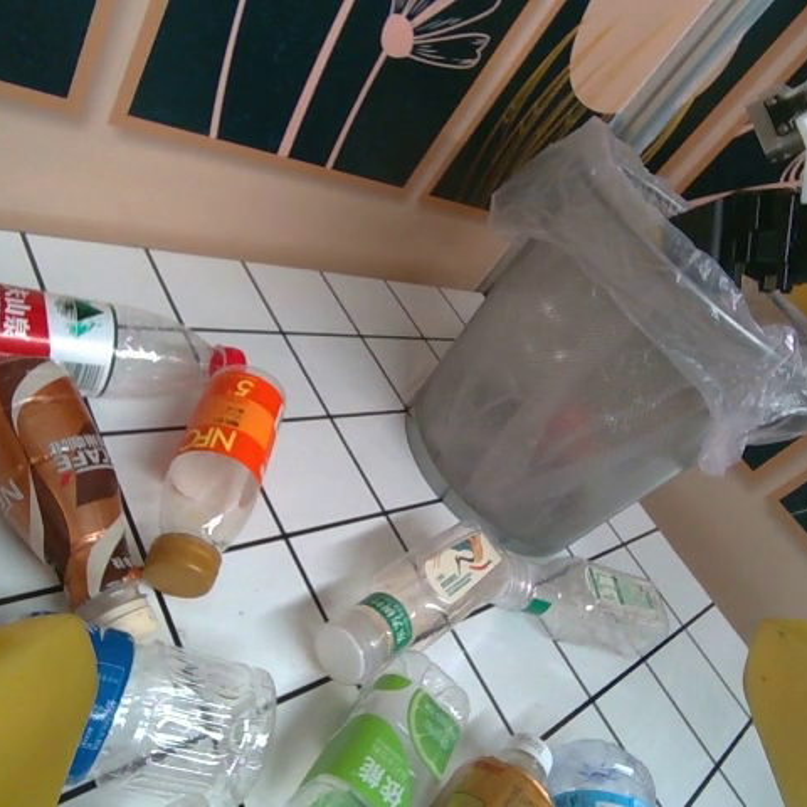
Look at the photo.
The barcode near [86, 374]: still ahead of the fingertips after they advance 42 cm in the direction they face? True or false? false
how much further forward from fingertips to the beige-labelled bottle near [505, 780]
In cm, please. 16.5
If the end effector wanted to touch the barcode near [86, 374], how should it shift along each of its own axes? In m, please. 0.203 to the left; 0.091 down; 0.305 forward
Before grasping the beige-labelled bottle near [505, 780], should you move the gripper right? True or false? true
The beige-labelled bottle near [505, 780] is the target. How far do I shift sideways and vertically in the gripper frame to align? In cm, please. 5.0 to the right; 27.3 down
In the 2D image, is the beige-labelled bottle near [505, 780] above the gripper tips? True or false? false
